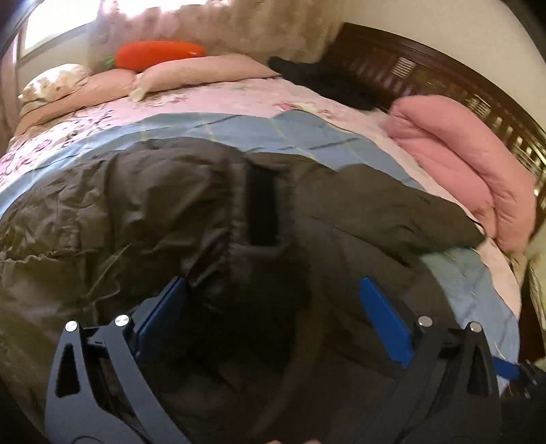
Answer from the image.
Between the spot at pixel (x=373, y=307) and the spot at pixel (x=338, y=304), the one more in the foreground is the spot at pixel (x=373, y=307).
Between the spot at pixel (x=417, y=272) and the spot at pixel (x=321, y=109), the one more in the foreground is the spot at pixel (x=417, y=272).
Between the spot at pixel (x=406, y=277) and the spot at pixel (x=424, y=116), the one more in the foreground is the spot at pixel (x=406, y=277).
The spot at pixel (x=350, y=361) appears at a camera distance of 14.9cm.
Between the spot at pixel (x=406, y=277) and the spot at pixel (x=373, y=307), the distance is 15.0cm.
